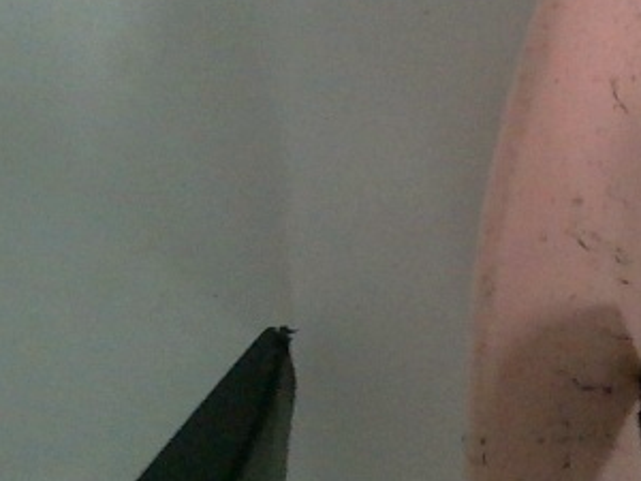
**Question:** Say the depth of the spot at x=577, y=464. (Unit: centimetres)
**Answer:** Approx. 9.6 cm

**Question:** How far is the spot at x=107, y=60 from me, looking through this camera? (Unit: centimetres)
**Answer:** Approx. 10.8 cm

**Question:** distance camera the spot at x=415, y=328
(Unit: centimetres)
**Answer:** Approx. 11.0 cm

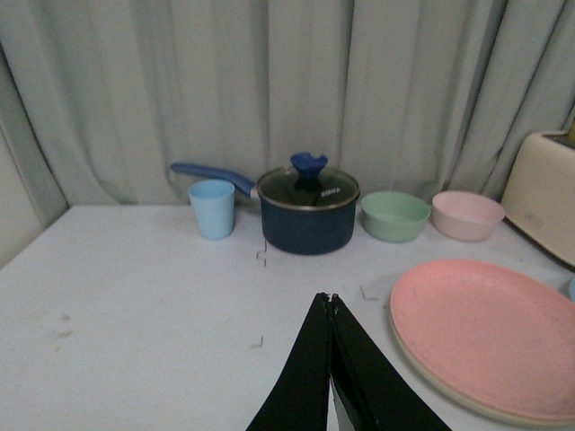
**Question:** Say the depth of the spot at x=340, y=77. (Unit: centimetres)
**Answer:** Approx. 56.7 cm

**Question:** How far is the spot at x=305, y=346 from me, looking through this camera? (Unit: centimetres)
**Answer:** Approx. 7.7 cm

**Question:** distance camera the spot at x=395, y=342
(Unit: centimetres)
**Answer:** Approx. 41.9 cm

